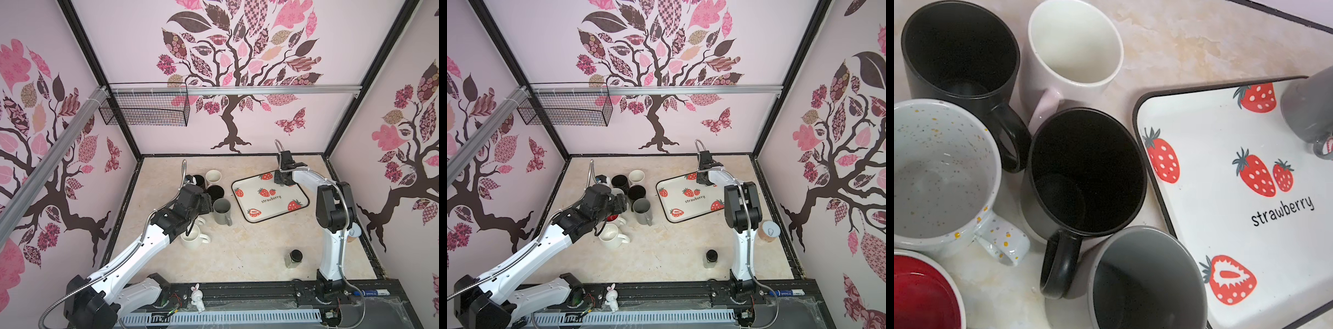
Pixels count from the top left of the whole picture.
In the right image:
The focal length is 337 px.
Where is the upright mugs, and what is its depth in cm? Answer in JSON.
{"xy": [920, 175], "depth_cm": 28.4}
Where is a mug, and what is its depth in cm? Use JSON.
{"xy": [1329, 103], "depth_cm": 41.6}
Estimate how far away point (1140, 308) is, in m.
0.277
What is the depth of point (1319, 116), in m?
0.430
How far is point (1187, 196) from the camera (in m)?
0.371
